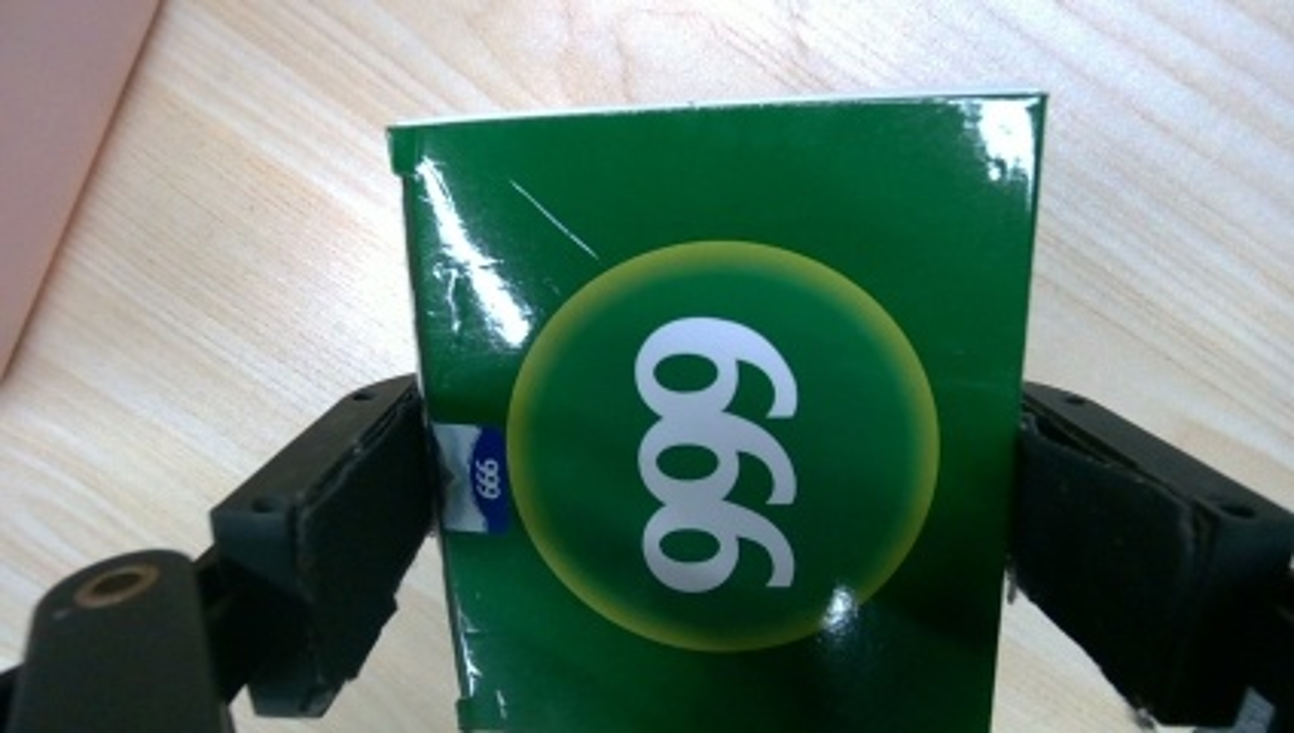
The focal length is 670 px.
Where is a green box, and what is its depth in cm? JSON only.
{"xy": [721, 282], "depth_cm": 6.9}
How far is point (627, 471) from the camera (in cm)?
7.5
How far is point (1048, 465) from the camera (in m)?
0.074
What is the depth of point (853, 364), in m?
0.070
